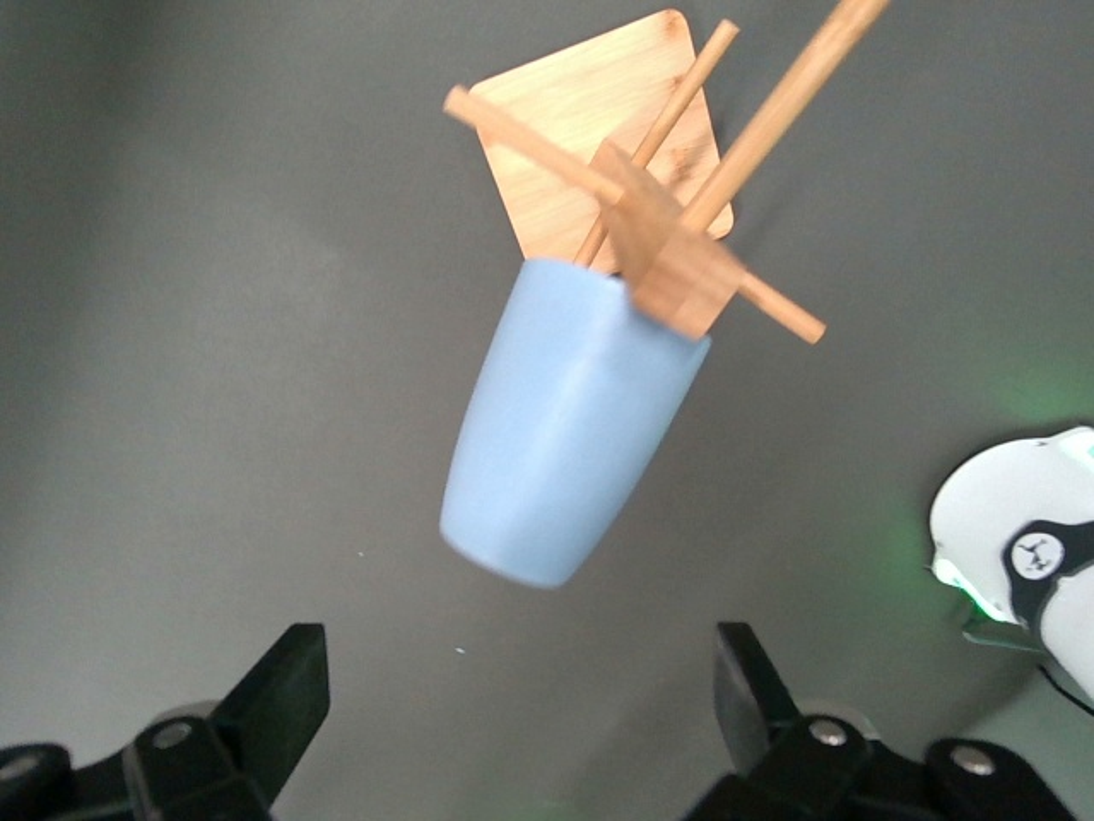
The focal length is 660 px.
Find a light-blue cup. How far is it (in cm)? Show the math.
Position in the image: (583, 385)
Edges: (485, 567), (625, 289)
Span in the image = √((625 - 485)² + (567 - 289)²) = 311 px
True span ≈ 10.5 cm
Depth = focal length · true span / span in the image = 660 · 10.5 / 311 = 22.3 cm
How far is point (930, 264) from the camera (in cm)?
51.6
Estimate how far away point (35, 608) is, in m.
0.698
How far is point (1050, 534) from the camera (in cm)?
50.0
